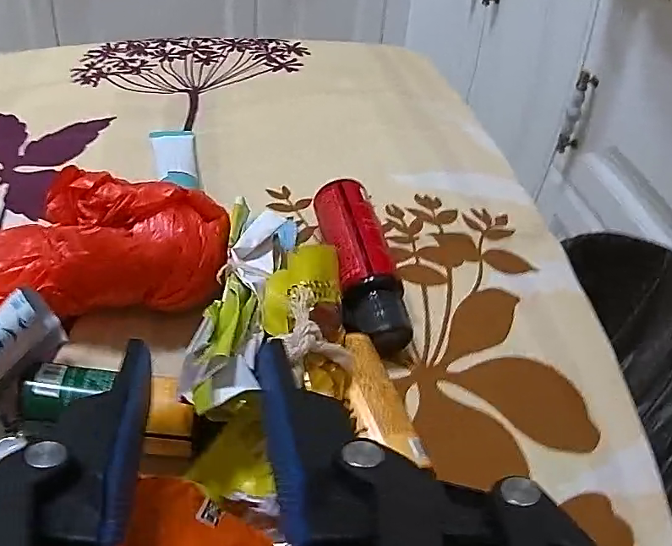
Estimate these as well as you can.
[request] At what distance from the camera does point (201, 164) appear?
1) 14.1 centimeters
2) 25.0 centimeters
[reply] 2) 25.0 centimeters
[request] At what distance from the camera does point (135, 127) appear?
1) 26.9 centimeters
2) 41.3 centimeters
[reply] 1) 26.9 centimeters
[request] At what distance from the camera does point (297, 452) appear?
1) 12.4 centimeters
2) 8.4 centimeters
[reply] 2) 8.4 centimeters
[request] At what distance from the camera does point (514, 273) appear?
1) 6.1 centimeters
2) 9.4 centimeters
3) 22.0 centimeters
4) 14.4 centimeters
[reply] 3) 22.0 centimeters
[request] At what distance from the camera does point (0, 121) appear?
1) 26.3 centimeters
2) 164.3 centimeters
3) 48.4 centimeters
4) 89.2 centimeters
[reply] 1) 26.3 centimeters
